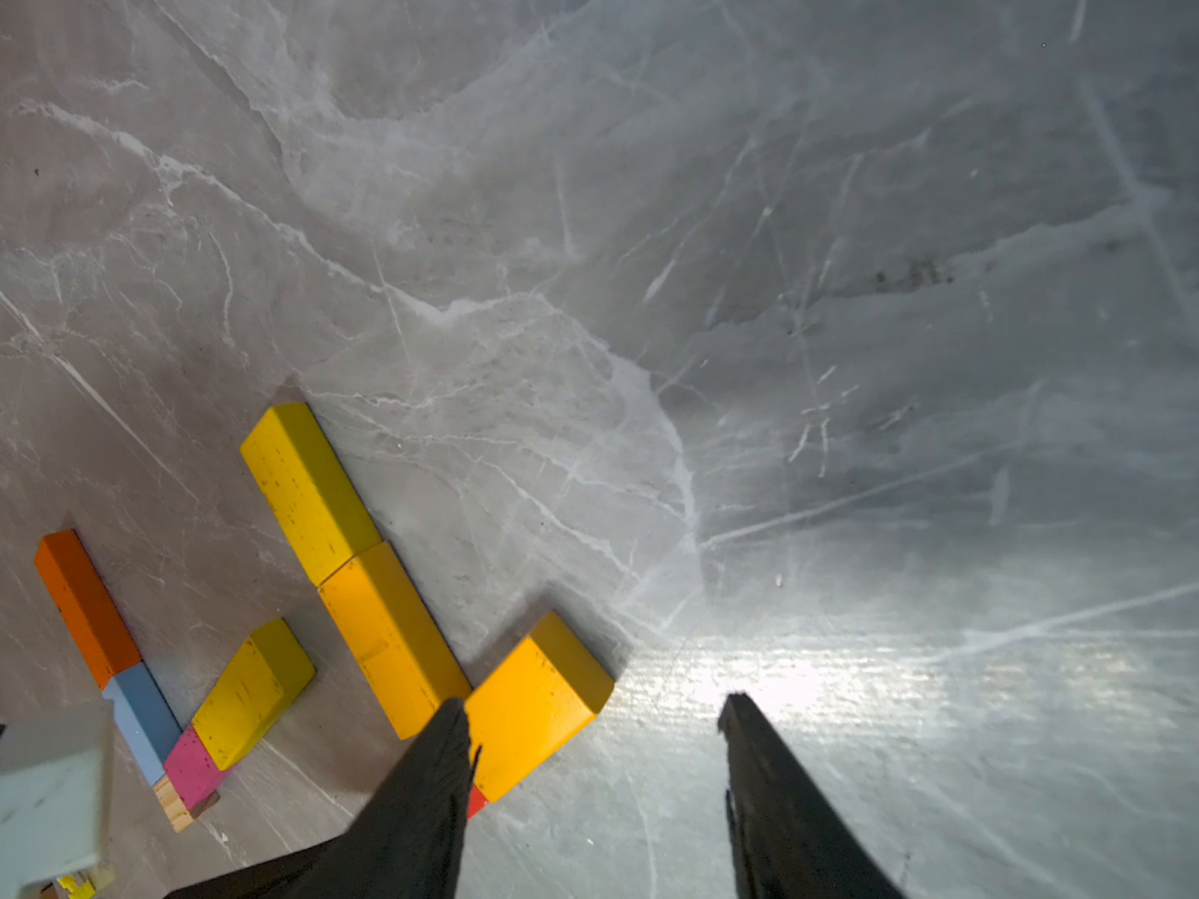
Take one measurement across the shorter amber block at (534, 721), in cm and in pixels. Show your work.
Physical size ≈ 3.0 cm
Opposite edges: (491, 672), (558, 749)
Size in pixels = √((558 − 491)² + (749 − 672)²) = 102 px
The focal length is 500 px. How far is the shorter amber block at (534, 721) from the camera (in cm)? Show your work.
Distance from the camera = focal length × physical size / size in pixels = 500 × 3.0 / 102 = 14.7 cm
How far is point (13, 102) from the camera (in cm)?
24.8
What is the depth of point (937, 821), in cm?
12.2
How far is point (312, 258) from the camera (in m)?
0.18
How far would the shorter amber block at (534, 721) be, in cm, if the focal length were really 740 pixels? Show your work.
Distance from the camera = focal length × physical size / size in pixels = 740 × 3.0 / 102 = 21.8 cm
